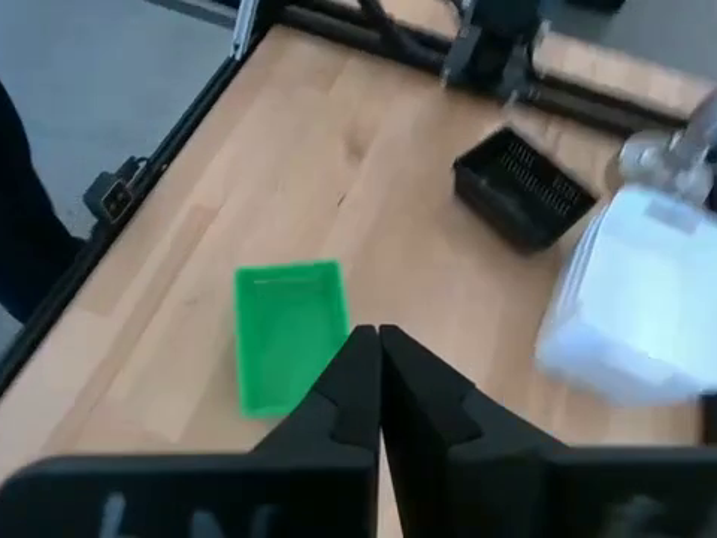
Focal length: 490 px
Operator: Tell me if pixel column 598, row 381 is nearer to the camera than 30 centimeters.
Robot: no
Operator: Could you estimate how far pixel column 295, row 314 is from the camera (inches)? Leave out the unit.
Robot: 22.1
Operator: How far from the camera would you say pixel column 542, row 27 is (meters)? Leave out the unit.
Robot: 0.733
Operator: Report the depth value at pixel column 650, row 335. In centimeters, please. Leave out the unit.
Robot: 47.3
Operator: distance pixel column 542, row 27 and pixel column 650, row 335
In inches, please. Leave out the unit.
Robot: 19.6
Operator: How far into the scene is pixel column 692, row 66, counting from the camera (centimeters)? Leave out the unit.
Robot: 201.2
